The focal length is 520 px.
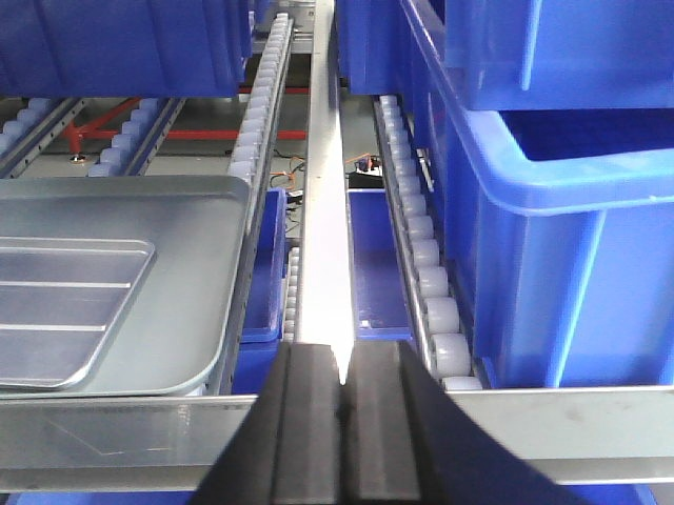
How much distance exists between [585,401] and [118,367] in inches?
10.96

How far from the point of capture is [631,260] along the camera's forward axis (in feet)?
0.817

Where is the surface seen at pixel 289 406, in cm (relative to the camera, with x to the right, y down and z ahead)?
(-0.8, 2.9, 8.8)

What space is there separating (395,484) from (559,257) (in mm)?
207

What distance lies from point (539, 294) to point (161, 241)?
0.305 m

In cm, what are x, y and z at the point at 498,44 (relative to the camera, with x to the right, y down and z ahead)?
(8.4, -9.8, 27.1)

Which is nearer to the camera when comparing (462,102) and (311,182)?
(462,102)

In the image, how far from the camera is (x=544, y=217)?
0.239 meters

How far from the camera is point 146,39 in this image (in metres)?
0.637

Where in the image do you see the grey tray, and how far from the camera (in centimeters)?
(179,231), 45.2 centimeters

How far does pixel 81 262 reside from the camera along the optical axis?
16.51 inches

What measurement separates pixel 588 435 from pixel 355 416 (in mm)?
280

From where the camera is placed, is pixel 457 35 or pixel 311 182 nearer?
pixel 457 35

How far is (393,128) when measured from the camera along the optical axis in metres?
0.618

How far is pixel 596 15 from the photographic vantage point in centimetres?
25.9

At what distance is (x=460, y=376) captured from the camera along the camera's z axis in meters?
0.340

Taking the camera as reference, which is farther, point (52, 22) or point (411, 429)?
point (52, 22)

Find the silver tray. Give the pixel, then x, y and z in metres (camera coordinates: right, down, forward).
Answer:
[54,306], at (-0.199, 0.051, 0.376)

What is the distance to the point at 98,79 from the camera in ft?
2.124
